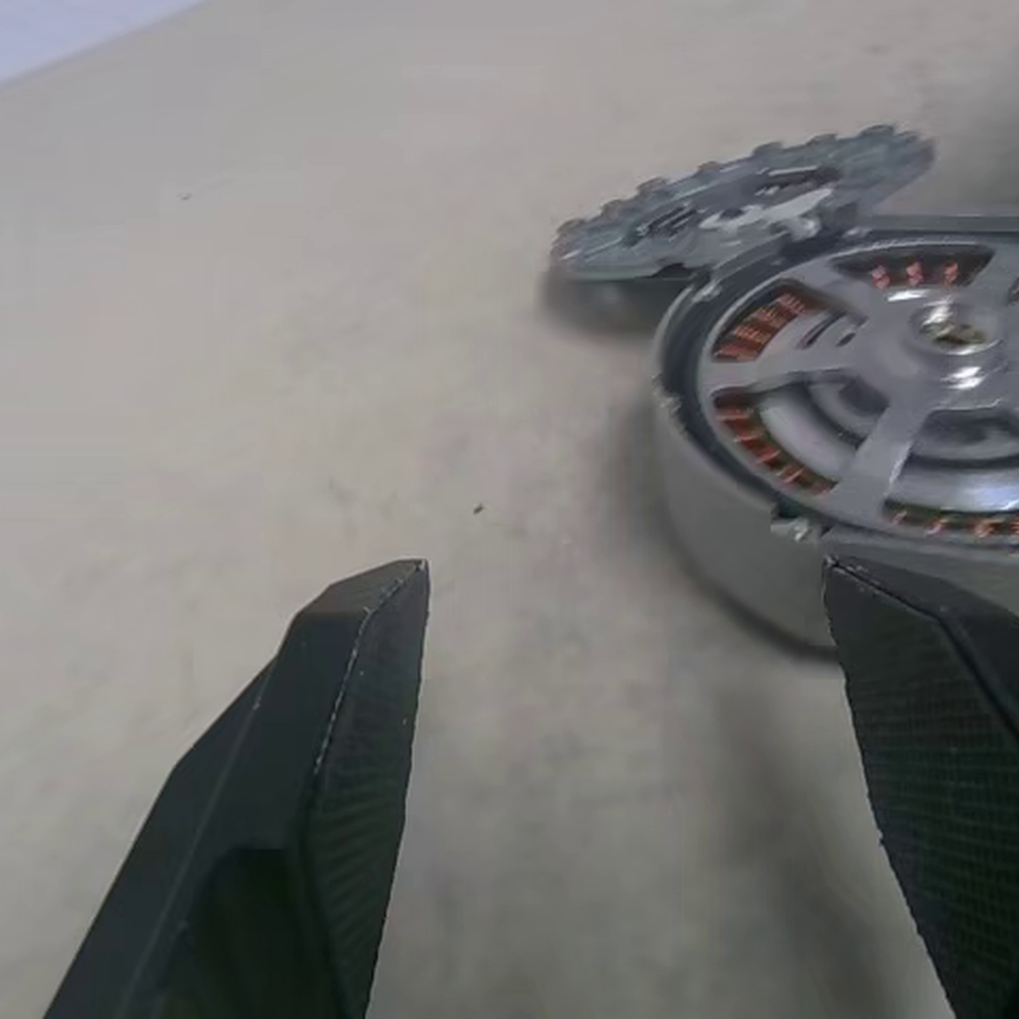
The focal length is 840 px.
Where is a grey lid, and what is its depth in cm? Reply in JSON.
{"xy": [775, 196], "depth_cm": 18.7}
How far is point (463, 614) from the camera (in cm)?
13.8
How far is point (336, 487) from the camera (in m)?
0.165
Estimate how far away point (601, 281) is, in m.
0.200
